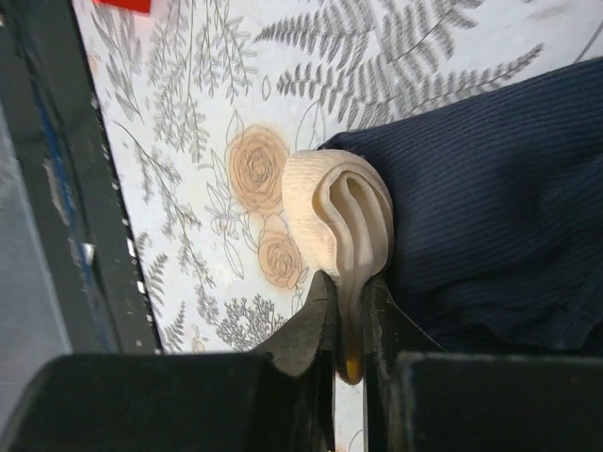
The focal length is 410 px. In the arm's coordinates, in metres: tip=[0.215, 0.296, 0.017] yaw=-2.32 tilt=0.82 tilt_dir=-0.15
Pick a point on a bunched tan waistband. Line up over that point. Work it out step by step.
Bunched tan waistband: at (336, 212)
Where the gripper would land: (373, 268)
Error right in the picture ≈ 0.005 m (as if seen from straight overhead; perspective puts the point's pixel left of the landing spot)
Error up in the picture ≈ 0.029 m
Picture right, in the arm's axes = (cos(yaw), sin(yaw)) = (cos(-2.32), sin(-2.32)) = (-0.681, -0.732)
Picture up, in the arm's axes = (-sin(yaw), cos(yaw)) = (0.732, -0.681)
Move = error right × picture right + error up × picture up = 0.005 × (-0.681, -0.732) + 0.029 × (0.732, -0.681) = (0.018, -0.023) m
Goal = tip + move = (0.215, 0.296) + (0.018, -0.023) = (0.233, 0.273) m
Distance to move = √(0.018² + (-0.023)²) = 0.029 m
Lined up before moving (within 0.02 m)? 0.029 ≥ 0.02, so no
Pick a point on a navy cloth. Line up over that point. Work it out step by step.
Navy cloth: at (564, 188)
Where the gripper would land: (373, 268)
Error right in the picture ≈ 0.066 m
Error up in the picture ≈ 0.039 m
Picture right, in the arm's axes = (cos(yaw), sin(yaw)) = (cos(-2.32), sin(-2.32)) = (-0.681, -0.732)
Picture up, in the arm's axes = (-sin(yaw), cos(yaw)) = (0.732, -0.681)
Move = error right × picture right + error up × picture up = 0.066 × (-0.681, -0.732) + 0.039 × (0.732, -0.681) = (-0.016, -0.075) m
Goal = tip + move = (0.215, 0.296) + (-0.016, -0.075) = (0.199, 0.221) m
Distance to move = √((-0.016)² + (-0.075)²) = 0.077 m
Lined up before moving (within 0.02 m)? 0.077 ≥ 0.02, so no
